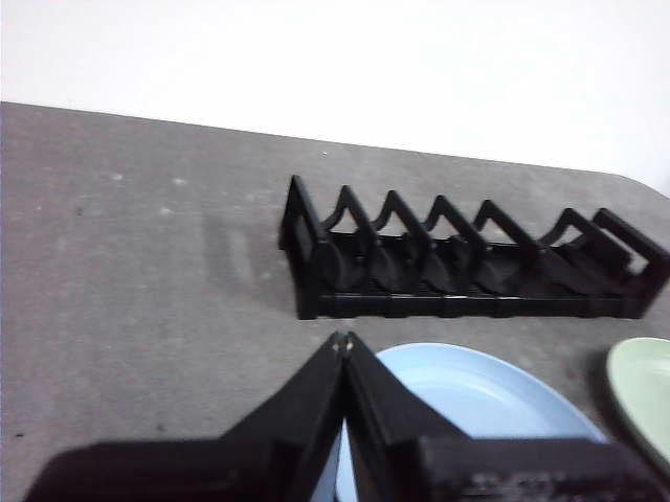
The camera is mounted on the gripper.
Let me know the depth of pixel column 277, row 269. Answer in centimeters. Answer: 44.7
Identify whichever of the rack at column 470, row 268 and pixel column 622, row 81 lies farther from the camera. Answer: pixel column 622, row 81
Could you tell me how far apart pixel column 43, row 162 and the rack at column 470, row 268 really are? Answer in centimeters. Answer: 45.4
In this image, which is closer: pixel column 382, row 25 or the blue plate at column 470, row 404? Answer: blue plate at column 470, row 404
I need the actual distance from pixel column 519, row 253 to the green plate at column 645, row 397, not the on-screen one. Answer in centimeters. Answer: 20.6
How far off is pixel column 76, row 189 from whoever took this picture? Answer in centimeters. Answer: 47.7
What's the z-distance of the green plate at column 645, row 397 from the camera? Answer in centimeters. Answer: 41.4
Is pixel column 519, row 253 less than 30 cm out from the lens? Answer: no
